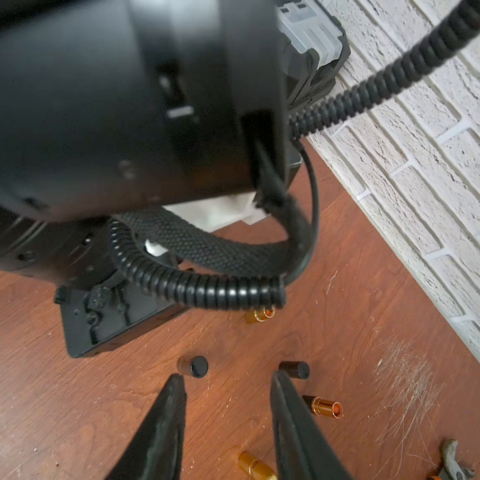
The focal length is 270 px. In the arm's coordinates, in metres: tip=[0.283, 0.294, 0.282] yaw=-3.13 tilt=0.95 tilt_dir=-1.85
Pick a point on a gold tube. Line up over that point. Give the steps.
Gold tube: pixel (323, 407)
Where the gripper would land: (151, 374)
Error right in the image ≈ 0.212 m
Error up in the image ≈ -0.034 m
Image right, in the arm's axes = (cos(yaw), sin(yaw)) = (cos(-3.13), sin(-3.13)) = (-1.000, -0.012)
Image up, in the arm's axes = (-sin(yaw), cos(yaw)) = (0.012, -1.000)
Move = error right × image right + error up × image up = 0.212 × (-1.000, -0.012) + (-0.034) × (0.012, -1.000) = (-0.212, 0.031) m
Target = tip + move = (0.283, 0.294) + (-0.212, 0.031) = (0.071, 0.325) m
Distance to move = √((-0.212)² + 0.031²) = 0.214 m
Lined up to begin with (within 0.02 m)? 0.214 ≥ 0.02, so no
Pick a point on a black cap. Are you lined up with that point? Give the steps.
Black cap: pixel (297, 369)
Where the gripper would land: (151, 374)
Error right in the image ≈ 0.178 m
Error up in the image ≈ 0.007 m
Image right, in the arm's axes = (cos(yaw), sin(yaw)) = (cos(-3.13), sin(-3.13)) = (-1.000, -0.012)
Image up, in the arm's axes = (-sin(yaw), cos(yaw)) = (0.012, -1.000)
Move = error right × image right + error up × image up = 0.178 × (-1.000, -0.012) + 0.007 × (0.012, -1.000) = (-0.178, -0.009) m
Target = tip + move = (0.283, 0.294) + (-0.178, -0.009) = (0.105, 0.285) m
Distance to move = √((-0.178)² + (-0.009)²) = 0.178 m
Lined up (within 0.02 m)? 0.178 ≥ 0.02, so no
